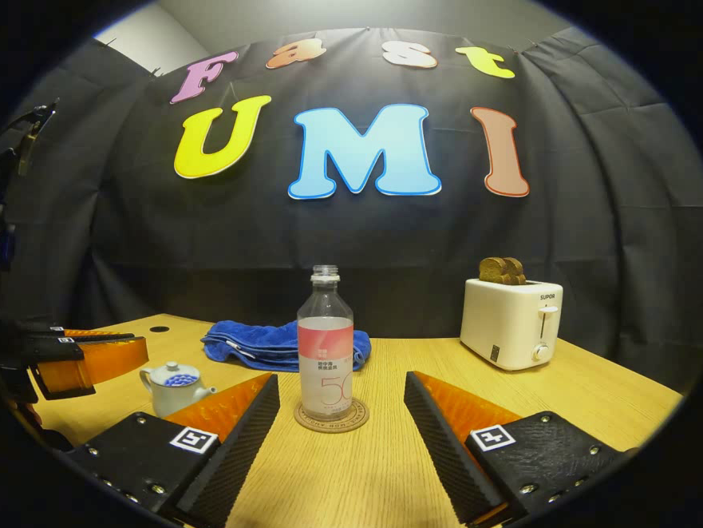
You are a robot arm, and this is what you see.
### how about the spot at pixel (x=146, y=324), is it farther than 0.3 meters from the camera
Write 1 for yes and 0 for no.
1

### Give an estimate of the distance between the round cork coaster located at (x=330, y=418) and the spot at pixel (x=146, y=324).
0.65 meters

### Which has the larger distance to the camera, the round cork coaster located at (x=330, y=418) or the spot at pixel (x=381, y=402)?
the spot at pixel (x=381, y=402)

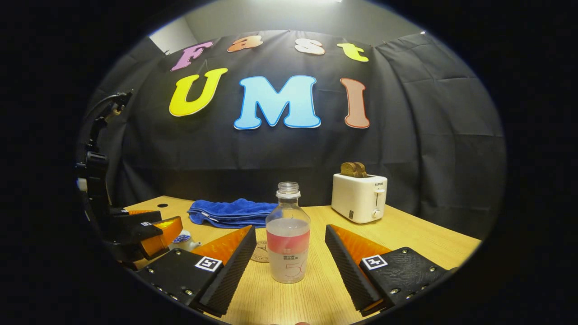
### how about the spot at pixel (x=184, y=164), is it farther than 0.76 meters from the camera
Write 1 for yes and 0 for no.
0

### Give an estimate of the distance between the spot at pixel (x=231, y=90) and the white toaster located at (x=359, y=198).
0.72 meters

### Which has the larger distance to the camera, the spot at pixel (x=231, y=90) or the teapot located at (x=184, y=240)?
the spot at pixel (x=231, y=90)

